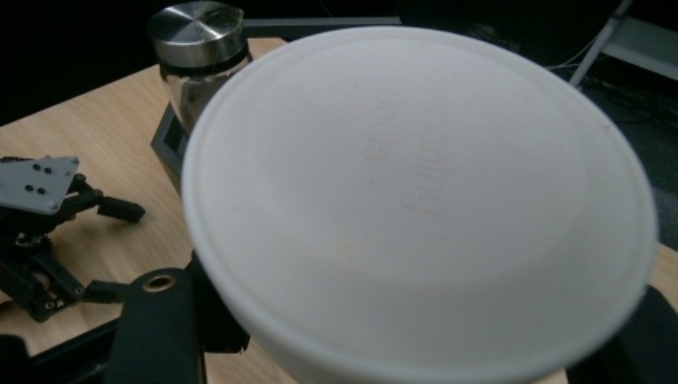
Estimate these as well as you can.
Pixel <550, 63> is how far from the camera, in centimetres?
181.0 centimetres.

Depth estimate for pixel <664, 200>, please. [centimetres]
130.4 centimetres.

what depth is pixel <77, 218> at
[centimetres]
38.5 centimetres.

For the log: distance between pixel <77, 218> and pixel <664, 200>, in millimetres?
1777 millimetres.

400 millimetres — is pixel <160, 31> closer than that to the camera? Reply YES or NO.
YES.

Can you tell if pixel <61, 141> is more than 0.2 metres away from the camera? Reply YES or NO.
YES.

